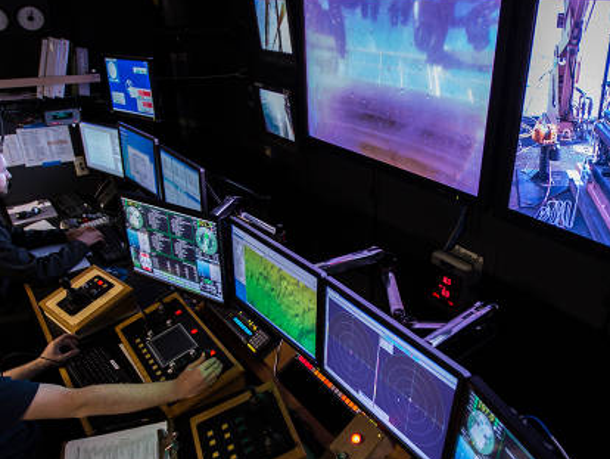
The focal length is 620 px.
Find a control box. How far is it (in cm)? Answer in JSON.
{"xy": [176, 349], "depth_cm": 176.0}
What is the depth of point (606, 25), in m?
1.41
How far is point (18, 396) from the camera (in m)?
1.41
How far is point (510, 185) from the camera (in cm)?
173.3
